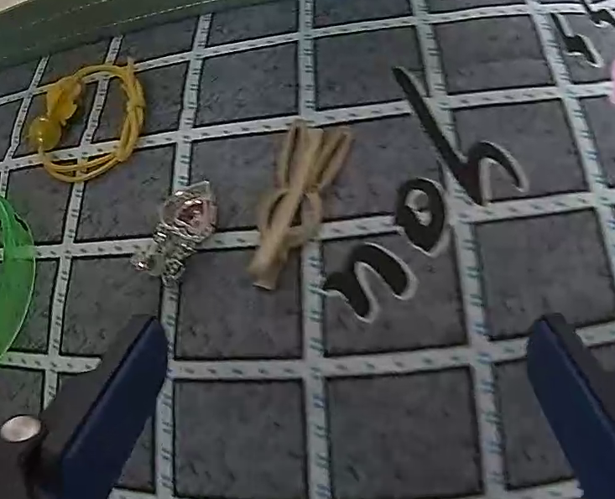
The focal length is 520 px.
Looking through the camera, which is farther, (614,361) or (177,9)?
(177,9)

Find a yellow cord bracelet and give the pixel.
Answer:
[91, 119]

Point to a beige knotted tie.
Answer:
[297,200]

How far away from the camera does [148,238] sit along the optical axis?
0.16 metres

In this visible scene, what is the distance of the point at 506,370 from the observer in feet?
0.40

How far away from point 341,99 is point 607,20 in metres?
0.10

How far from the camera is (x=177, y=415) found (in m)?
0.14

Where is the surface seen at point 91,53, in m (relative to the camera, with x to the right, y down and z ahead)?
(-0.097, -0.084, 0.203)

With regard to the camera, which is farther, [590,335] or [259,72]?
[259,72]

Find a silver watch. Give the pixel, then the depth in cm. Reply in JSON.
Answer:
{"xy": [185, 234], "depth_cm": 15.4}

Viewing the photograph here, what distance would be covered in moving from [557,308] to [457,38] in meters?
0.10

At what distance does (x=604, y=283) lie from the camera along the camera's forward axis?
0.12 metres

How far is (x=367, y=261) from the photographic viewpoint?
14.1cm

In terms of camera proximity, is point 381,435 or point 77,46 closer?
point 381,435

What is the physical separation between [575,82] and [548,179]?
0.130 feet

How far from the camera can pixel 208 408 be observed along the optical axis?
0.444ft

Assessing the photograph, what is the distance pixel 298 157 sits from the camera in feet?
0.52

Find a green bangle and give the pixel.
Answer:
(18, 268)

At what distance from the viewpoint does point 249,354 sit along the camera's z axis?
13.9 cm

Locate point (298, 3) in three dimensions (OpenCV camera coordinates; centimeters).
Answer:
(-0.5, -9.5, 18.5)

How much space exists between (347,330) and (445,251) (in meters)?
0.03
